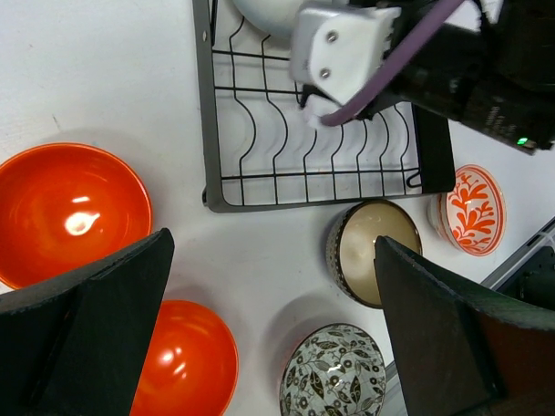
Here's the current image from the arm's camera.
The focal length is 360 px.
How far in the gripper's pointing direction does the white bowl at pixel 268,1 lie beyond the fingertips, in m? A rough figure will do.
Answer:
0.29
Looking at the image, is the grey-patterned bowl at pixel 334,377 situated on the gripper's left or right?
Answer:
right
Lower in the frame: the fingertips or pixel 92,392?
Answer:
pixel 92,392
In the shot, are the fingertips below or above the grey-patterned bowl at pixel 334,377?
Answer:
above
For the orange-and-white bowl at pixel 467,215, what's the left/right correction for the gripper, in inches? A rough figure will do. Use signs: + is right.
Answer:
+10
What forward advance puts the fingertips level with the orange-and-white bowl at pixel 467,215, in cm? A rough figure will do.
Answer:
22
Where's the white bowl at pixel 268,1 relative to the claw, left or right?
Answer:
left
